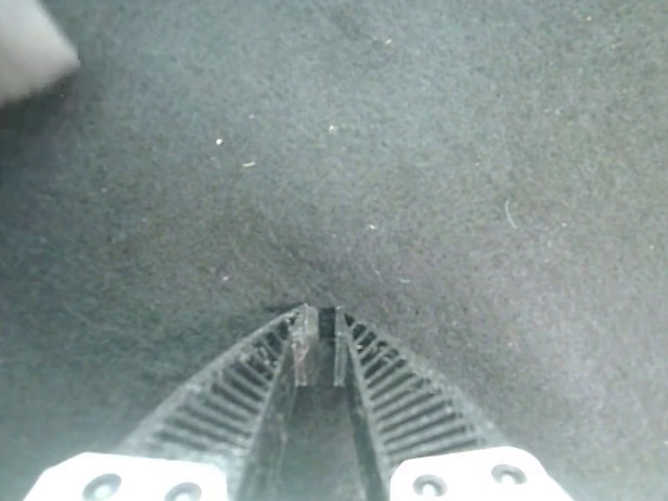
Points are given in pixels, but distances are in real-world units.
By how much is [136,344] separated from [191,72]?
0.08 metres

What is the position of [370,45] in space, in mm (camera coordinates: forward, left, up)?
(150, -11, 63)

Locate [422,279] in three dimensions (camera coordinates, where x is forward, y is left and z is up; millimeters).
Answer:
(148, -27, -9)

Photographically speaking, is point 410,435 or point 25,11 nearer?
point 410,435

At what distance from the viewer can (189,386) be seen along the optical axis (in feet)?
0.33

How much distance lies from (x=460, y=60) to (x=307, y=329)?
0.10 m

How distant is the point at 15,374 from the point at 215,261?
6.1 cm

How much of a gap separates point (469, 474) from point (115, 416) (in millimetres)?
99

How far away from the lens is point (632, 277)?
14.7 cm

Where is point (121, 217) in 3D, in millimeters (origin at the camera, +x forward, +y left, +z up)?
(148, 63, 10)

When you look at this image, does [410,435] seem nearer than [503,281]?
Yes

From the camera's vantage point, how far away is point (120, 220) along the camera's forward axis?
148 mm

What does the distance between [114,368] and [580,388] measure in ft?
0.45

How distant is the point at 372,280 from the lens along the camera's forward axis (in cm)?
14.8

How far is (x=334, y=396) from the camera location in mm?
138

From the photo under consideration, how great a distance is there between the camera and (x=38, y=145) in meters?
0.14

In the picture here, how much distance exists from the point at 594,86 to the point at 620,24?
0.02 metres

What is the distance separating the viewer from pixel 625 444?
0.14 m

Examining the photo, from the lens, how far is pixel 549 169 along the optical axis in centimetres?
14.9

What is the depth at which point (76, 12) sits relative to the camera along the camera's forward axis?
147mm

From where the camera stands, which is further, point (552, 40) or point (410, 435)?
point (552, 40)
